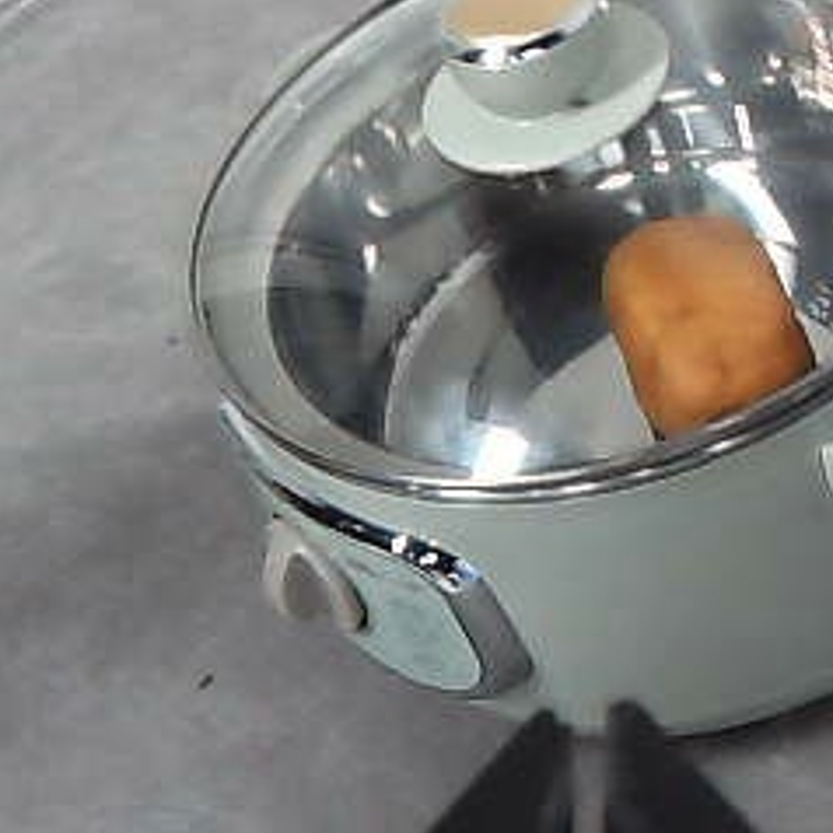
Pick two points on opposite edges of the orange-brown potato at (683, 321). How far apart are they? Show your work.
Actual size ≈ 5.0 cm
Edge pixels: (621, 350), (777, 279)
Apparent size = √((777 − 621)² + (350 − 279)²) = 171 px
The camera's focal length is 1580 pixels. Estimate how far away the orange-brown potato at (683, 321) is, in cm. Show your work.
Distance = focal length × actual size / apparent size = 1580 × 5.0 / 171 = 46.2 cm
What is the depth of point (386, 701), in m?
0.512
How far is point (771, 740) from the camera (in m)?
0.463
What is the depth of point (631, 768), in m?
0.119
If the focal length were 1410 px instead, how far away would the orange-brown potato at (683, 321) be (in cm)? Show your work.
Distance = focal length × actual size / apparent size = 1410 × 5.0 / 171 = 41.2 cm
